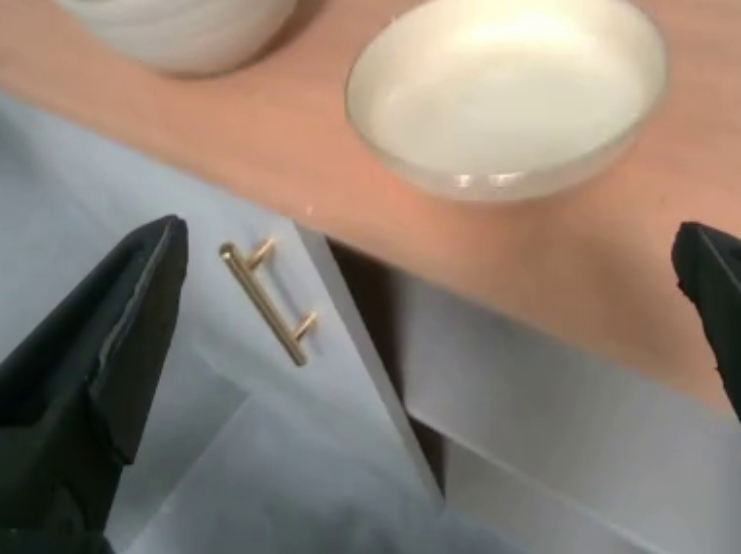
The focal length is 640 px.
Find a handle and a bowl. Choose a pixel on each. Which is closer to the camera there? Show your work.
Handle: at (242, 265), depth ~ 40.1 cm
Bowl: at (510, 80), depth ~ 33.4 cm
Comparison: 33.4 < 40.1
Closer: bowl
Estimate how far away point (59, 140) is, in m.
0.479
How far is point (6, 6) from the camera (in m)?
0.509
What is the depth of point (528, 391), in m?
0.614
